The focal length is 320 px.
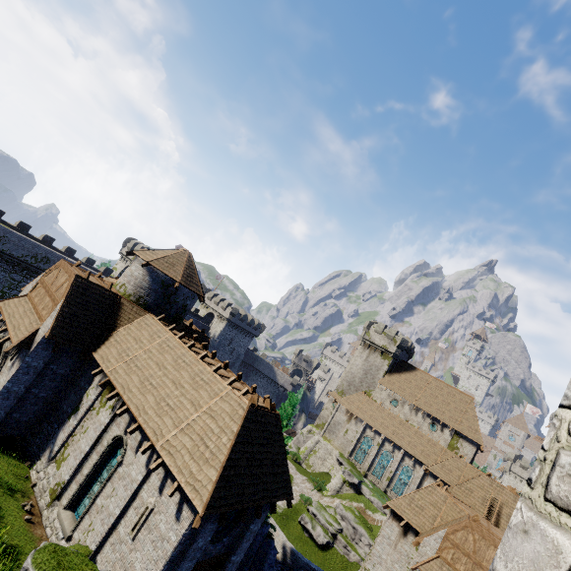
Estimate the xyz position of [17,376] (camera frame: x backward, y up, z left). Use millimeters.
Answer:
(-16862, -4718, 13916)

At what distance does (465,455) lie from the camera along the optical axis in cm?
4207

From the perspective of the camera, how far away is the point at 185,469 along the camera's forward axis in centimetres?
1264

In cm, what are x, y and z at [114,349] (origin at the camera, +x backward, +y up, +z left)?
(-1863, -372, 987)

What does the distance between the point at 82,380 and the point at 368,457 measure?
130 ft

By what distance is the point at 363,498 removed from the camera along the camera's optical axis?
38624mm

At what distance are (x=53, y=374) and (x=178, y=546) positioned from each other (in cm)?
1210

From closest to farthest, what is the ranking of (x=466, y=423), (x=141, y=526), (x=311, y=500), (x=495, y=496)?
(x=141, y=526) → (x=495, y=496) → (x=311, y=500) → (x=466, y=423)

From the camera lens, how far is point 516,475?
65868 mm

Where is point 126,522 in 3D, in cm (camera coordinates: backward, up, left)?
(-1324, -959, 642)

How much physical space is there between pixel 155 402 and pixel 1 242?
3511 cm

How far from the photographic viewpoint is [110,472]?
48.0 feet

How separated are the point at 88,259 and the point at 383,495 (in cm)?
5171

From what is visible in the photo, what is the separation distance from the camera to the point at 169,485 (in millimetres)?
13029

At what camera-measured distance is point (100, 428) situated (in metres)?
16.0

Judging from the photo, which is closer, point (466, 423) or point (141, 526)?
point (141, 526)

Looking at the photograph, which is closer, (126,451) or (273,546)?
(126,451)

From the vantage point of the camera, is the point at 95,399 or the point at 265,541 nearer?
the point at 95,399

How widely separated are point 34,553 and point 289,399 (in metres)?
13.8

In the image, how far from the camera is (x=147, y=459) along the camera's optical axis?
13892mm

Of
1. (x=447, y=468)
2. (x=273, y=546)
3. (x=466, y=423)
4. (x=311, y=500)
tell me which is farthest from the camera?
(x=466, y=423)

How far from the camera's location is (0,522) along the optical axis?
1356 centimetres

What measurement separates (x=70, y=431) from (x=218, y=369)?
27.2 feet
